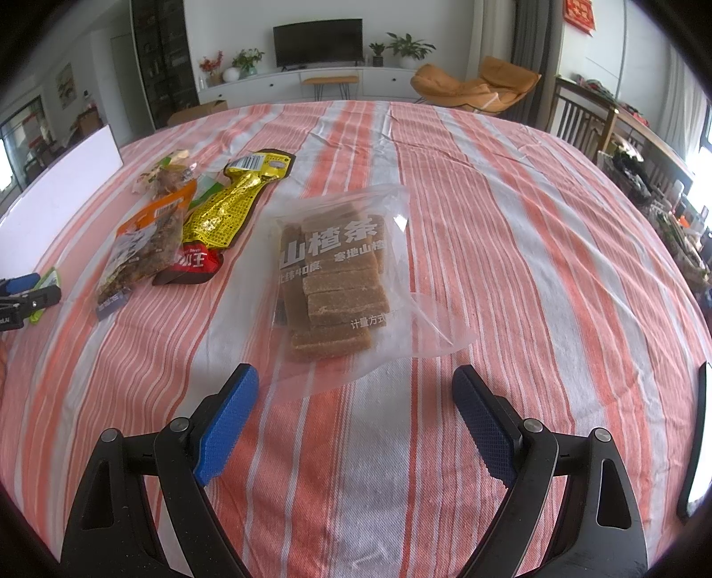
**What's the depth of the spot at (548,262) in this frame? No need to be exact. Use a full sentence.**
Measured from the camera, the spot at (548,262) is 149 millimeters away.

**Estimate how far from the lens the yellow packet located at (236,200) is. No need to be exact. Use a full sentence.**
The distance between the camera and the yellow packet located at (236,200) comes out to 185 millimeters.

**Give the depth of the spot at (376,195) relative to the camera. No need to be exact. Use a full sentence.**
In this image, the depth of the spot at (376,195) is roughly 193 millimeters.

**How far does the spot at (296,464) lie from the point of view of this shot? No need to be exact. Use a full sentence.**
Looking through the camera, the spot at (296,464) is about 85 millimeters away.

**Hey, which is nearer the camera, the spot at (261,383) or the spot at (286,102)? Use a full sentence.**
Measured from the camera, the closer of the spot at (261,383) and the spot at (286,102) is the spot at (261,383).

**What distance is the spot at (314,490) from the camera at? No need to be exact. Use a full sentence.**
The spot at (314,490) sits 79 millimeters from the camera.

